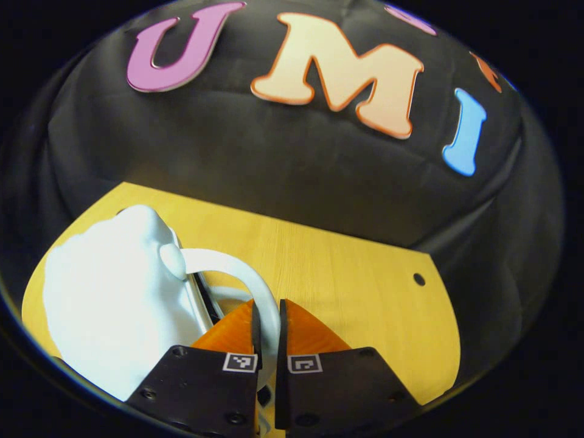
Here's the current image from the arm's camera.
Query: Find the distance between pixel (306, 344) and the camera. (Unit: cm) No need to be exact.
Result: It's about 8 centimetres away.
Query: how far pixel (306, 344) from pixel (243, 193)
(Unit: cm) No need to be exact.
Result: I get 44 centimetres.
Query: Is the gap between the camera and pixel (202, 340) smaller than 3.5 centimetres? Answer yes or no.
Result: no
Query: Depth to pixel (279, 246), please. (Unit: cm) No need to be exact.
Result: Roughly 44 centimetres from the viewpoint.
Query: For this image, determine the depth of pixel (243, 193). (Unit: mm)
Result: It's 474 millimetres away.
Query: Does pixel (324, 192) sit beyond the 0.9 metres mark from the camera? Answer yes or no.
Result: no
